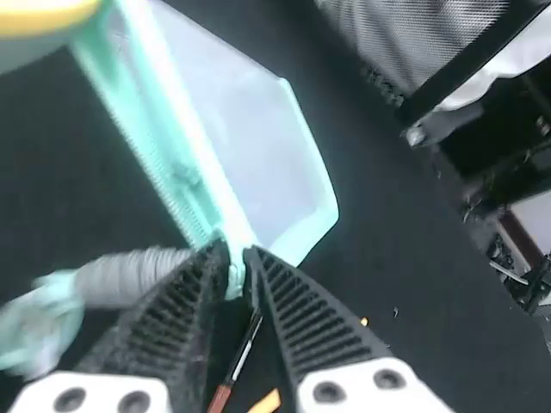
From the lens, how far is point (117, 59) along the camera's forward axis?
5.77 inches

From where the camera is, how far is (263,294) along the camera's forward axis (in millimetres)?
112

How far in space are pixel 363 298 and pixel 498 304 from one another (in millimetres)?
175

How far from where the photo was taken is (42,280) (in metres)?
0.269

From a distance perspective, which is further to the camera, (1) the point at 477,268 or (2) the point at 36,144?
(1) the point at 477,268

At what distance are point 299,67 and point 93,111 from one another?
0.235 m

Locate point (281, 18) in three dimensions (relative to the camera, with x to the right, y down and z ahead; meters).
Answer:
(0.014, -0.222, 0.479)

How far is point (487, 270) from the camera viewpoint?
44.3cm

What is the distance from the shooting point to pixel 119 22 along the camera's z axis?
14.4 cm

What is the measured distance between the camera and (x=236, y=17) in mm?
447

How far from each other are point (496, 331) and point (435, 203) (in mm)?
148

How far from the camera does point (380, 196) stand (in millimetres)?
425

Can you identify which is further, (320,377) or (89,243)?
(89,243)

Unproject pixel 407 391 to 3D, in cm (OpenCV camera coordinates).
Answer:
(2.6, 3.7, 7.5)

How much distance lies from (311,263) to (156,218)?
143 millimetres

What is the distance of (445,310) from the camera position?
39.7cm

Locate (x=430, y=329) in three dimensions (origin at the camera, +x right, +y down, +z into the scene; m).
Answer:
(0.155, 0.125, 0.381)

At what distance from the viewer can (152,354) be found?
0.086m

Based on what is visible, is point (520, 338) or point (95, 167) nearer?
point (95, 167)

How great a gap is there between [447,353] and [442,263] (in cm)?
9.1

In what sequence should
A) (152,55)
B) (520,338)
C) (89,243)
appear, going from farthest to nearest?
(520,338) → (89,243) → (152,55)

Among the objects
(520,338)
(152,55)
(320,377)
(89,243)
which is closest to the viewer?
(320,377)
